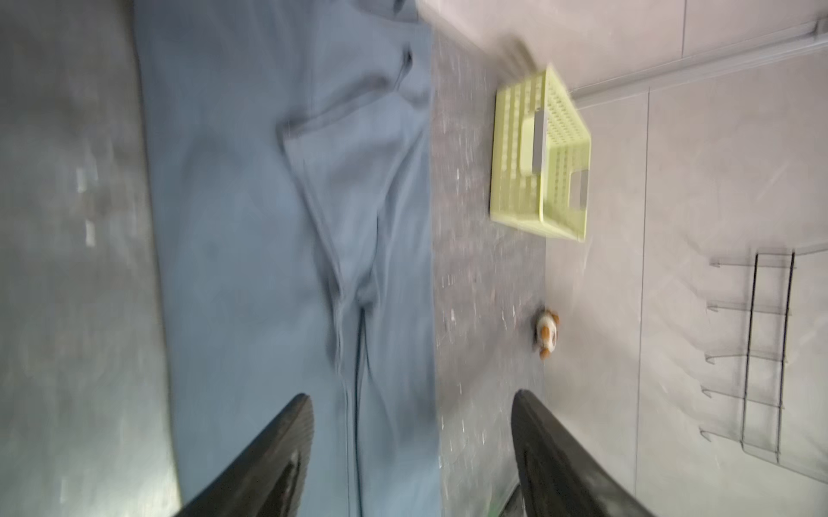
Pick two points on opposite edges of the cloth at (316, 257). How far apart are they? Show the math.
Physical size ≈ 24.0 cm
Opposite edges: (158, 260), (430, 255)
Size in pixels = √((430 − 158)² + (260 − 255)²) = 272 px
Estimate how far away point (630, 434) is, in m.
0.650
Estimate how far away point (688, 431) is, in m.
0.587
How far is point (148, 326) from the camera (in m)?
0.161
